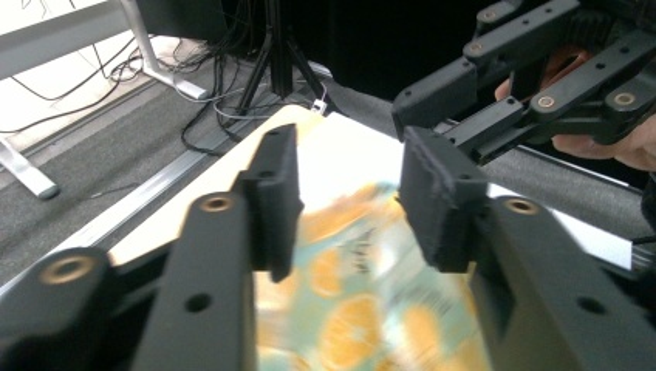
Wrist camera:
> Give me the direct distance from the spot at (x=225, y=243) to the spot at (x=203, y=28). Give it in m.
2.014 meters.
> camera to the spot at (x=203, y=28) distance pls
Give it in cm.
177.7 centimeters.
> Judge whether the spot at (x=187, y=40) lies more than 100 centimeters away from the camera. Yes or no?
Yes.
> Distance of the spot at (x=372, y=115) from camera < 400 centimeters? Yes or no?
Yes.
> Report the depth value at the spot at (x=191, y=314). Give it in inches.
2.0 inches.
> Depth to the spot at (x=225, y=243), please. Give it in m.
0.067 meters.
